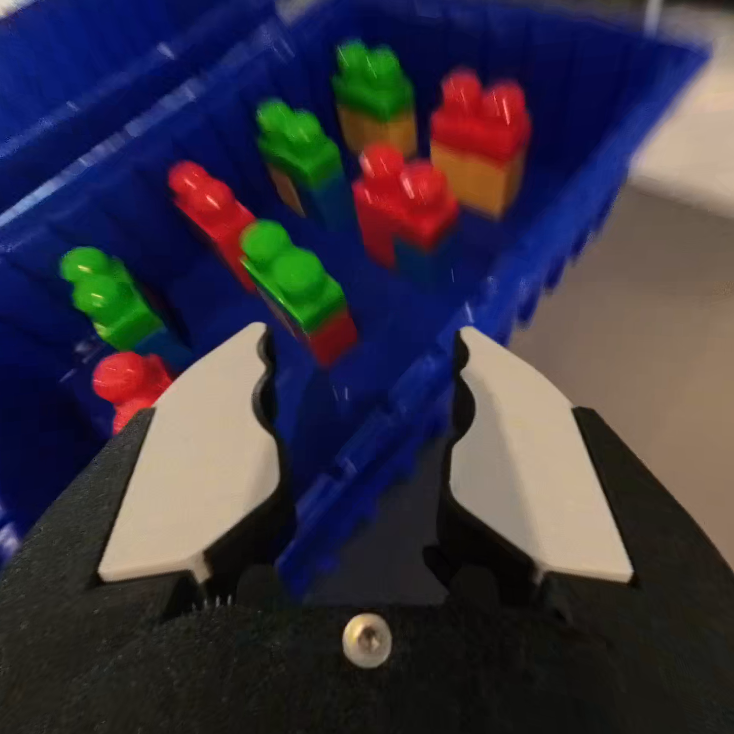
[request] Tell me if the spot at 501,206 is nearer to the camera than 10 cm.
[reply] No
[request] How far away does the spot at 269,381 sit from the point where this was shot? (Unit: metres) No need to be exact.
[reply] 0.10 m
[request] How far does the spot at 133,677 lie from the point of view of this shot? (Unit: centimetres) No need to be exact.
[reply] 5 cm
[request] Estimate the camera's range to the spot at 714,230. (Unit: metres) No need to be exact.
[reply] 0.28 m
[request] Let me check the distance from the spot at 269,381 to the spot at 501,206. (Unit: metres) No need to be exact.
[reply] 0.27 m
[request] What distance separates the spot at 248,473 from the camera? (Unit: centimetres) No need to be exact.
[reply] 8 cm
